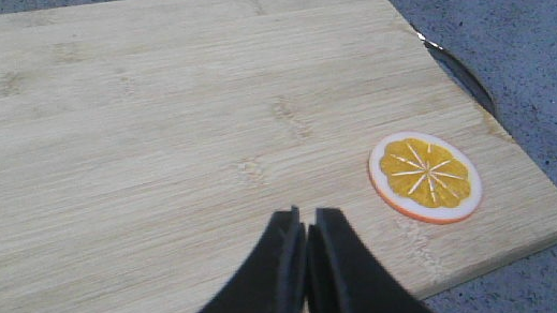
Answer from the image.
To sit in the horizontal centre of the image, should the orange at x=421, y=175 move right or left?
left
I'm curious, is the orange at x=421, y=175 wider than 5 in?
no
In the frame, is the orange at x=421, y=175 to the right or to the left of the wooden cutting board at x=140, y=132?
right
